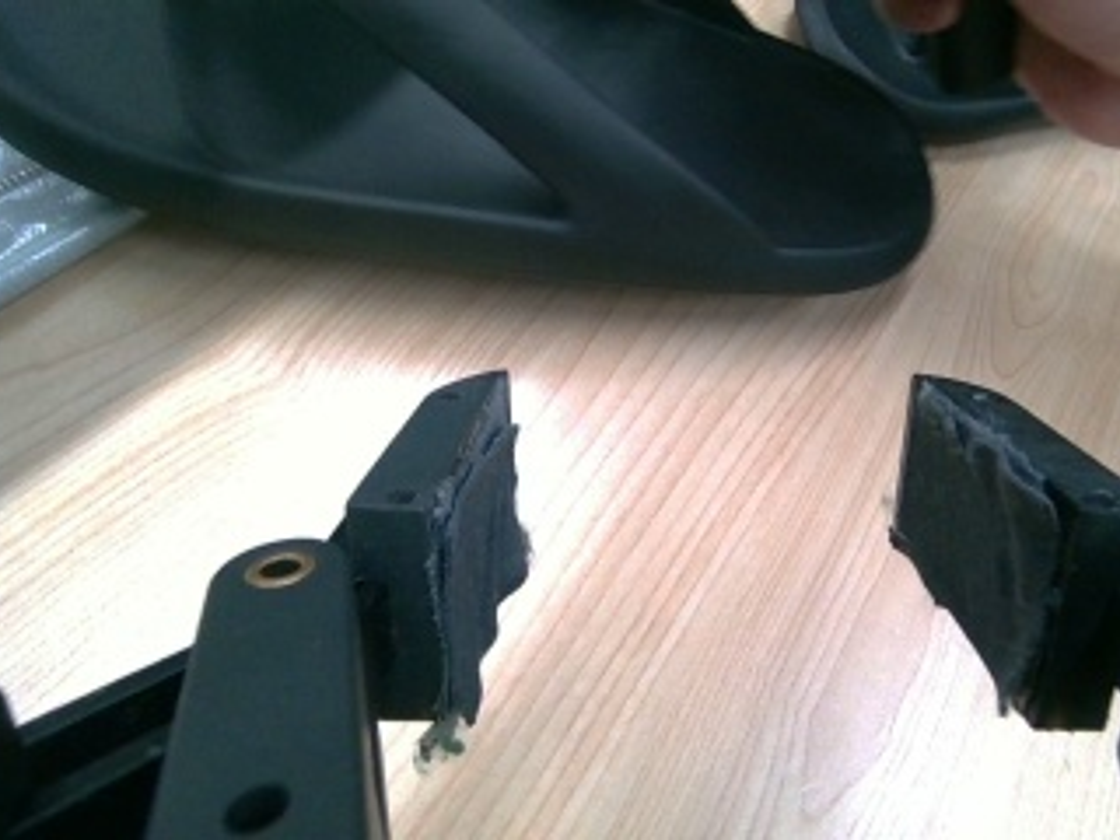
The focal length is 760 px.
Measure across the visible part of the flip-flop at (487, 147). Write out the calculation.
Real size ≈ 28.3 cm
Endpoints: (15, 147), (922, 147)
Apparent size = 922 − 15 = 907 px
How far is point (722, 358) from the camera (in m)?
0.247
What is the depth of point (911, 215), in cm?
26.8
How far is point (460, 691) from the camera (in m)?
0.081
